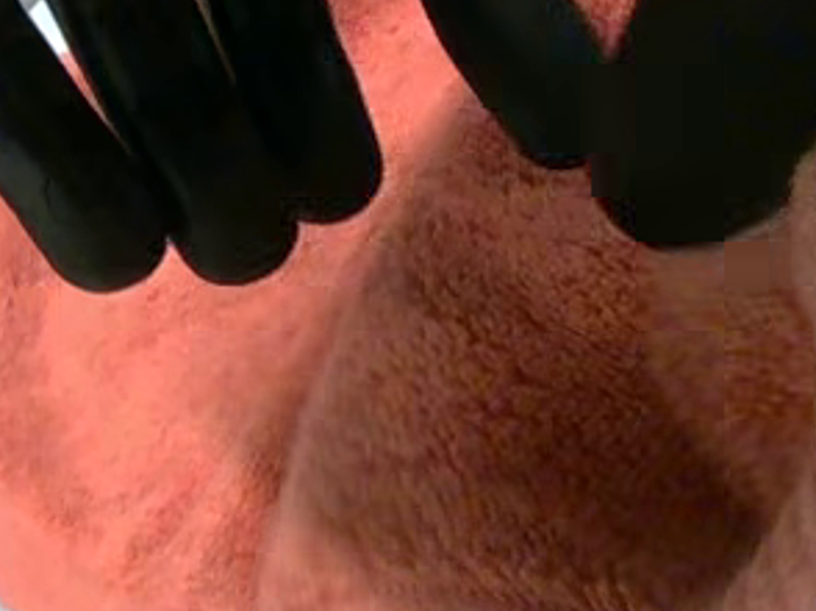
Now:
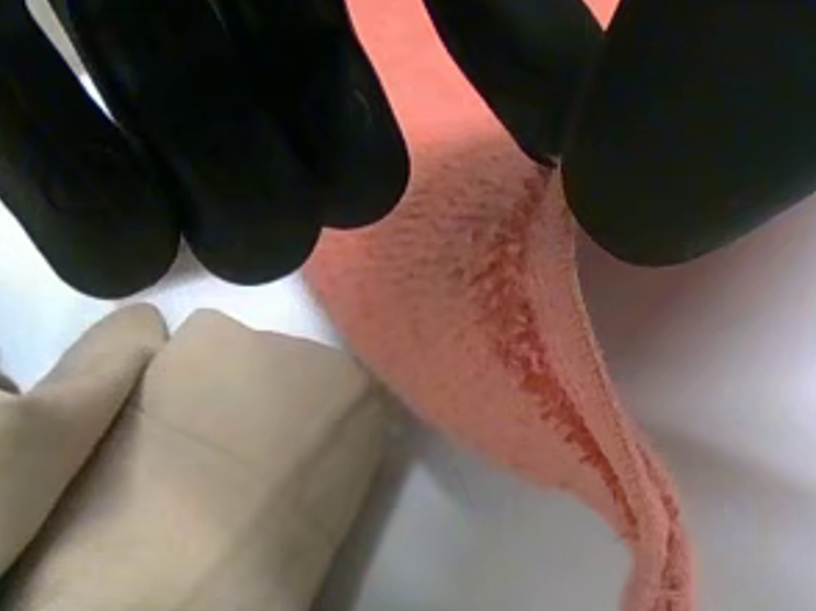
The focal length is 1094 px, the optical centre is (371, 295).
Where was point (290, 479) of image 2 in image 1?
out of view
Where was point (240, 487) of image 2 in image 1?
out of view
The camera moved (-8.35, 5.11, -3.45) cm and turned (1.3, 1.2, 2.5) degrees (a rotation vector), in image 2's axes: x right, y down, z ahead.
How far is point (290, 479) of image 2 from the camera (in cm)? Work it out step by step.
Match in image 1: out of view, so can't triangulate
Depth by eye ≈ 22.2 cm
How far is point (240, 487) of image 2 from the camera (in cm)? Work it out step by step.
Match in image 1: out of view, so can't triangulate
Depth by eye ≈ 22.3 cm
